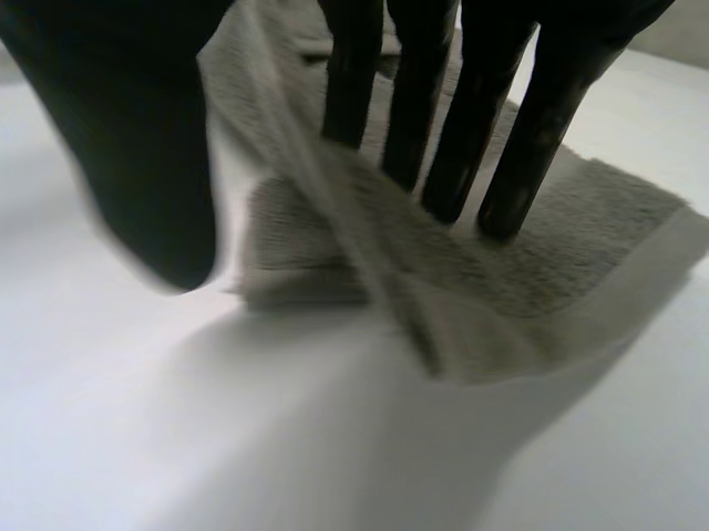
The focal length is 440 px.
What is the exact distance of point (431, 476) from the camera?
0.133 m

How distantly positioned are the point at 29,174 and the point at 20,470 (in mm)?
158

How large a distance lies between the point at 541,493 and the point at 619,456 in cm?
3.1

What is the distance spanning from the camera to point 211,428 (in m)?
0.141

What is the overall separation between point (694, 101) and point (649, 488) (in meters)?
0.441

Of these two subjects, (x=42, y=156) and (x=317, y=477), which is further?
(x=42, y=156)

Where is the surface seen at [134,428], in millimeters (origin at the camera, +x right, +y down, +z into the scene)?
(-70, 54, 140)

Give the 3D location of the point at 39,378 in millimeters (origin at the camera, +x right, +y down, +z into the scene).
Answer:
(-109, 41, 151)

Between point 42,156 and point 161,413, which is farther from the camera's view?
point 42,156

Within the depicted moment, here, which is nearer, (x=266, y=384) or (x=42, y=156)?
(x=266, y=384)

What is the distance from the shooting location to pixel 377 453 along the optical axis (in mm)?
137

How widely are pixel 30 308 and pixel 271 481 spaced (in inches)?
4.69

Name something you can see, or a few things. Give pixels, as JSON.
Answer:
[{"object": "towel", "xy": [531, 254]}]

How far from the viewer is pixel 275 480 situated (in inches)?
5.17

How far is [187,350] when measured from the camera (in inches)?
6.27

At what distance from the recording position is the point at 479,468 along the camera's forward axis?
5.32 inches

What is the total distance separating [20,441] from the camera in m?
0.136

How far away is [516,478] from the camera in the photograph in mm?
133
